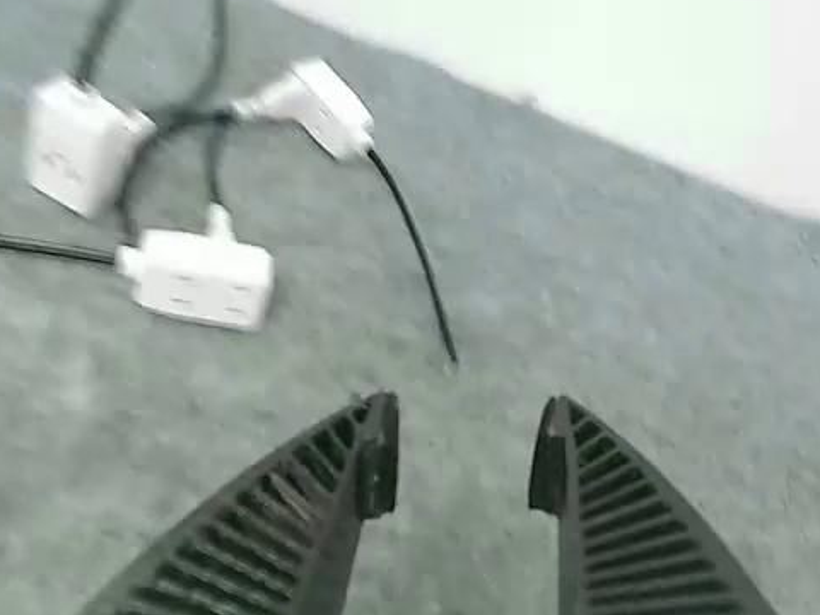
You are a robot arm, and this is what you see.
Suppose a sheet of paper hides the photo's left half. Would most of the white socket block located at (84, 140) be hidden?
yes
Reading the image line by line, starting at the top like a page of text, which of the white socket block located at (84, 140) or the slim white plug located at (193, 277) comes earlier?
the white socket block
